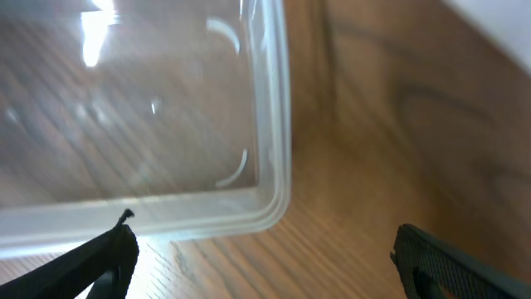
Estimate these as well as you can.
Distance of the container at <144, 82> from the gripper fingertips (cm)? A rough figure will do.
20
